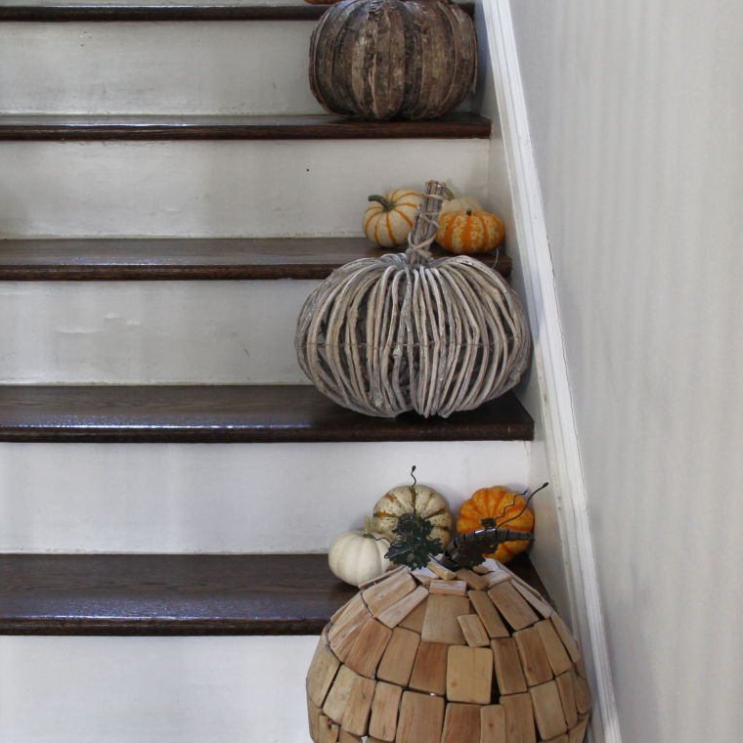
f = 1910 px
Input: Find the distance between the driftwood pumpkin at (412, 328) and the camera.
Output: 251.9 cm
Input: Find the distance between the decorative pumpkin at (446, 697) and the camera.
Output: 211.3 cm
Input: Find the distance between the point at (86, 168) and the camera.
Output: 298.6 cm
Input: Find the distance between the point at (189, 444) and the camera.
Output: 259.5 cm
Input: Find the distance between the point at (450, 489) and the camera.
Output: 262.6 cm
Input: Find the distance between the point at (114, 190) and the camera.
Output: 300.5 cm
